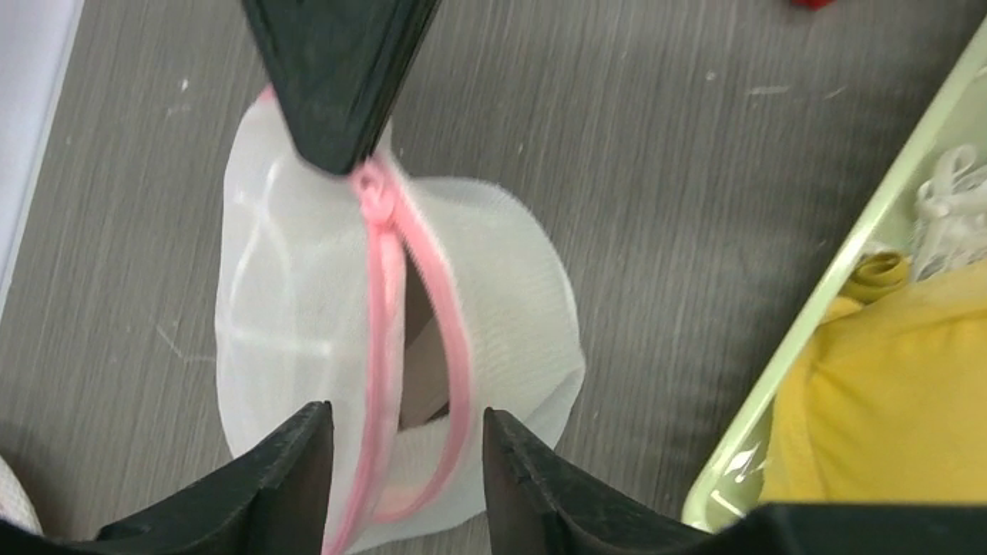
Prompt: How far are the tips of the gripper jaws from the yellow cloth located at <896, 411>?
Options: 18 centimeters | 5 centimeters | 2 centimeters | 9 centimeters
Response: 18 centimeters

